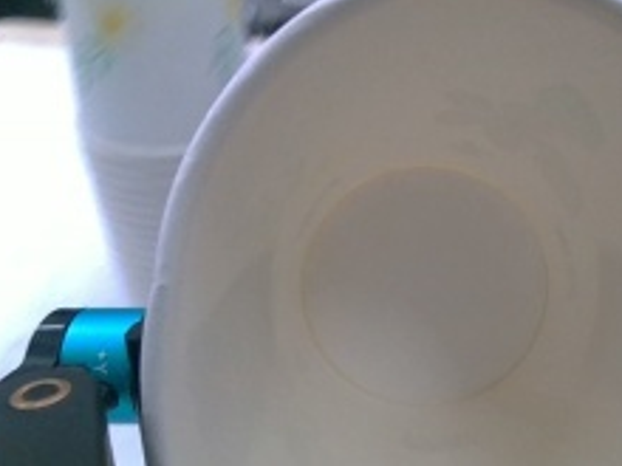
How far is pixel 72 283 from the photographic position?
1.064 feet

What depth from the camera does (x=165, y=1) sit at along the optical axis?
0.204m

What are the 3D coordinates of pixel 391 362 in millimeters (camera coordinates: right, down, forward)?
(14, 22, 102)

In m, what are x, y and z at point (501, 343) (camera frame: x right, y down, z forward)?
(0.032, 0.018, 0.099)

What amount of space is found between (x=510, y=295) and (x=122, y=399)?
0.060m

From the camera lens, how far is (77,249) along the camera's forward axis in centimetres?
34.9

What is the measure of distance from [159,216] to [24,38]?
0.500 meters

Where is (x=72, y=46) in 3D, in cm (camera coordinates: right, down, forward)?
(-8.0, -6.3, 22.1)

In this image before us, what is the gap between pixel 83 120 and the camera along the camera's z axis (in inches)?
9.17

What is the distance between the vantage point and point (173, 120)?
22.0 centimetres

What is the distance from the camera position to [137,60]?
211mm

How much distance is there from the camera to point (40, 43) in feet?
2.060

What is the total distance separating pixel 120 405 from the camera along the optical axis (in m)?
0.072

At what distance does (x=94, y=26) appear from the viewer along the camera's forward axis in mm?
209
